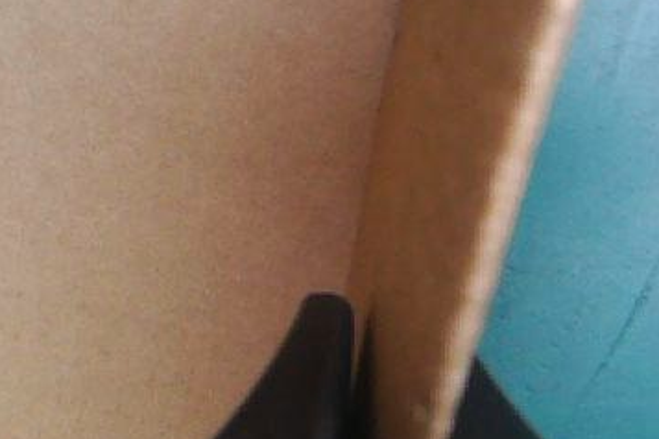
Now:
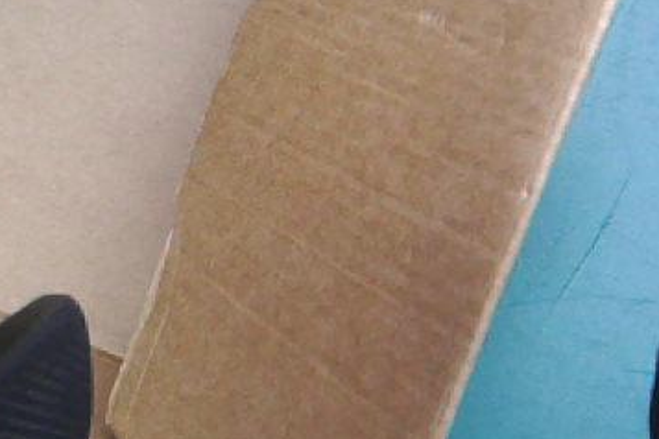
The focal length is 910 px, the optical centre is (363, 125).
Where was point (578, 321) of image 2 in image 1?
[607, 437]
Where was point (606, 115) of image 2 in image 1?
[636, 140]
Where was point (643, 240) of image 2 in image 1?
out of view
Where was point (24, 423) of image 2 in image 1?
on the gripper
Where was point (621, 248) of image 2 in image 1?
out of view
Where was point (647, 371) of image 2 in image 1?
out of view
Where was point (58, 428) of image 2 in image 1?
on the gripper
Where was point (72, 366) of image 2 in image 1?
on the gripper
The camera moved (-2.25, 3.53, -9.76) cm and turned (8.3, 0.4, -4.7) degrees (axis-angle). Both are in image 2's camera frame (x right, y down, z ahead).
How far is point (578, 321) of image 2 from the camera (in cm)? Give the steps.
Same point in image 1: (607, 437)
Lens distortion: small
Without the rotation = (607, 437) rotated by (-8.3, -0.4, 4.7) degrees = (582, 613)
Shift in y = 613 - 321 = 292 px
Pixels from centre = 613 - 125 = 488 px
Depth = (focal length * move down - pixels from centre * move ahead) / shift = (910 * 3.53 - 488 * (-9.76)) / 292 = (3212.3 - (-4762.88)) / 292 = 7975.18 / 292 = 27.3 cm
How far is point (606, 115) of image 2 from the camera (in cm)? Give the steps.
Same point in image 1: (636, 140)
Lens distortion: small
Without the rotation = (636, 140) rotated by (-8.3, -0.4, 4.7) degrees = (625, 295)
Shift in y = 295 - 115 = 180 px
Pixels from centre = 295 - 125 = 170 px
Depth = (focal length * move down - pixels from centre * move ahead) / shift = (910 * 3.53 - 170 * (-9.76)) / 180 = (3212.3 - (-1659.2)) / 180 = 4871.5 / 180 = 27.1 cm
